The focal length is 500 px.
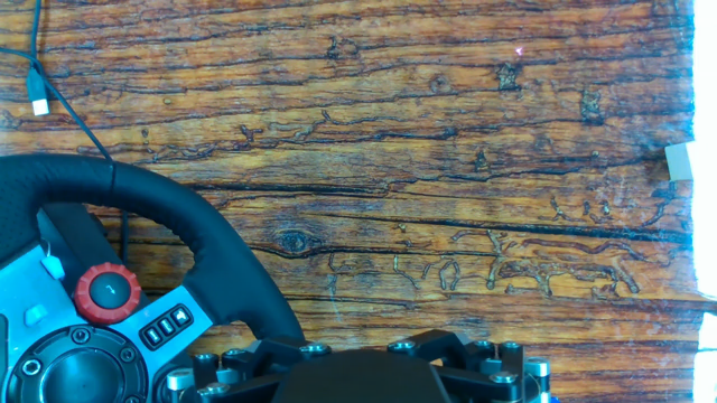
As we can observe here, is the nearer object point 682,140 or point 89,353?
point 89,353

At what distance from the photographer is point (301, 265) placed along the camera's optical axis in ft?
1.46

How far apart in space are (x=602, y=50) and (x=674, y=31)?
6.8 cm

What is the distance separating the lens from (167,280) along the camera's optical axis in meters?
0.44

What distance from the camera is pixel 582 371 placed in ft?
1.48

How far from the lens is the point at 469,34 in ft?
1.46

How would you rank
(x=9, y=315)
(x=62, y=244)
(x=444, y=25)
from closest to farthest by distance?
(x=9, y=315), (x=62, y=244), (x=444, y=25)

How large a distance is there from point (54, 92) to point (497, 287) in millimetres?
406

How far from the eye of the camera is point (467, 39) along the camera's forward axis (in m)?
0.44

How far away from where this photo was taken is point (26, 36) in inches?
17.15

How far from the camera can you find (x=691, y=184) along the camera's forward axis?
1.474 ft

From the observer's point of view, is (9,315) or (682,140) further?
(682,140)

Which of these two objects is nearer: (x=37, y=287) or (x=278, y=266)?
(x=37, y=287)

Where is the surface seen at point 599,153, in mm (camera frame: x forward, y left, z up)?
(447, -208, 48)

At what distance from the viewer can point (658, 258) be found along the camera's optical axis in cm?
45.0

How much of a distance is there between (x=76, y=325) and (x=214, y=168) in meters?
0.18

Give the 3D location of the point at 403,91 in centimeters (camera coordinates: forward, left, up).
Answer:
(44.4, -3.6, 10.3)

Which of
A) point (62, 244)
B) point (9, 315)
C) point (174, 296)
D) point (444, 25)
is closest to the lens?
point (9, 315)

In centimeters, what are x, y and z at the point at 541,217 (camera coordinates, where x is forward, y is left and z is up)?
(44.8, -15.8, -0.8)

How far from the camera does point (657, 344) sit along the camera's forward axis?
0.45 metres

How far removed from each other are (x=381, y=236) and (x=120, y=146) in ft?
0.79

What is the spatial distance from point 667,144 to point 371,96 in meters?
0.26

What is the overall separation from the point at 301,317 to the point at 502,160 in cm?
22.5
